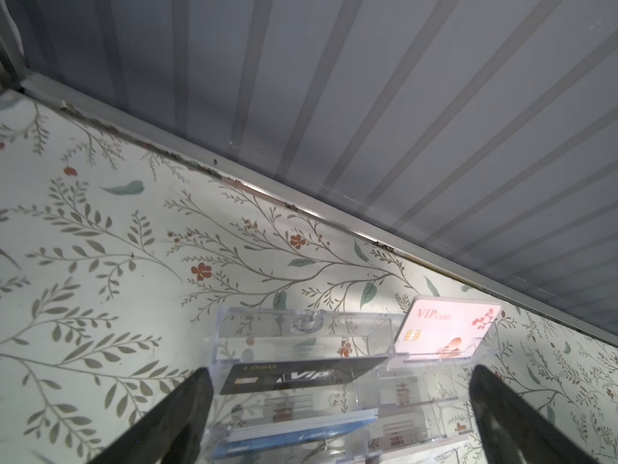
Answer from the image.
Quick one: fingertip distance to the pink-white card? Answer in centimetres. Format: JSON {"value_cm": 11.6}
